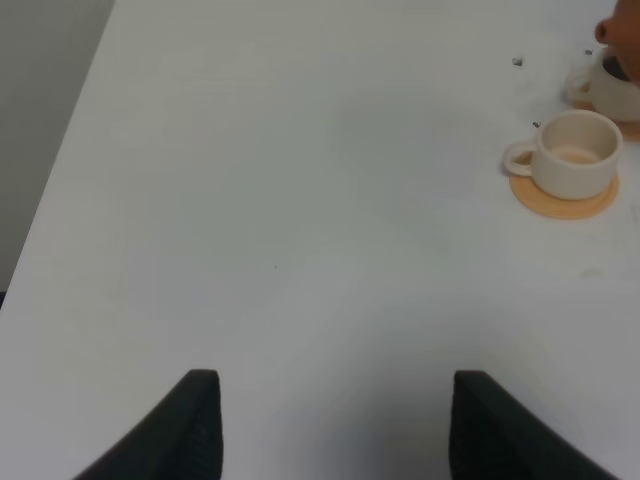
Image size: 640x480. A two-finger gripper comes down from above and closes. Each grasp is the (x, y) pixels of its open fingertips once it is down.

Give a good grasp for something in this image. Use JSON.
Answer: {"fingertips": [[515, 133], [626, 205]]}

